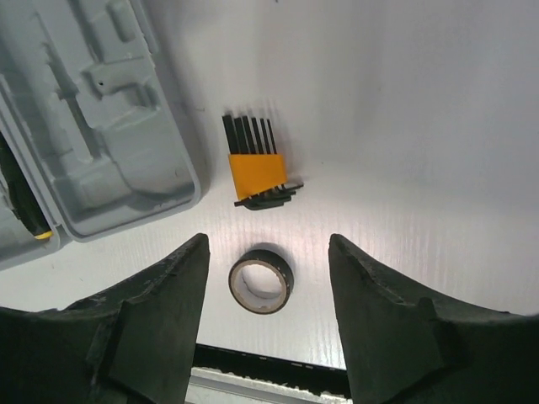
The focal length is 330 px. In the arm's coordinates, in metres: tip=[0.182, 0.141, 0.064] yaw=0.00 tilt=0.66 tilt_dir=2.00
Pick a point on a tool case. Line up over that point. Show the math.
Tool case: at (96, 130)
Going straight down, the gripper lands at: (296, 204)
Gap right in the image ≈ -0.133 m
Gap up in the image ≈ 0.041 m
Image right, in the arm's axes = (cos(yaw), sin(yaw)) = (cos(0.00), sin(0.00)) = (1.000, 0.000)
Image up, in the arm's axes = (-sin(yaw), cos(yaw)) = (0.000, 1.000)
Move = gap right · image right + gap up · image up = -0.133 · (1.000, 0.000) + 0.041 · (0.000, 1.000) = (-0.133, 0.041) m
Target = tip + move = (0.182, 0.141) + (-0.133, 0.041) = (0.049, 0.182) m
Distance to move = √((-0.133)² + 0.041²) = 0.139 m
Lined up before moving (within 0.02 m)? 0.139 ≥ 0.02, so no
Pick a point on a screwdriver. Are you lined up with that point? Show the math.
Screwdriver: at (27, 210)
Going straight down, the gripper lands at: (296, 204)
Gap right in the image ≈ -0.193 m
Gap up in the image ≈ -0.017 m
Image right, in the arm's axes = (cos(yaw), sin(yaw)) = (cos(0.00), sin(0.00)) = (1.000, 0.000)
Image up, in the arm's axes = (-sin(yaw), cos(yaw)) = (0.000, 1.000)
Move = gap right · image right + gap up · image up = -0.193 · (1.000, 0.000) + (-0.017) · (0.000, 1.000) = (-0.193, -0.017) m
Target = tip + move = (0.182, 0.141) + (-0.193, -0.017) = (-0.011, 0.124) m
Distance to move = √((-0.193)² + (-0.017)²) = 0.194 m
Lined up (within 0.02 m)? 0.194 ≥ 0.02, so no
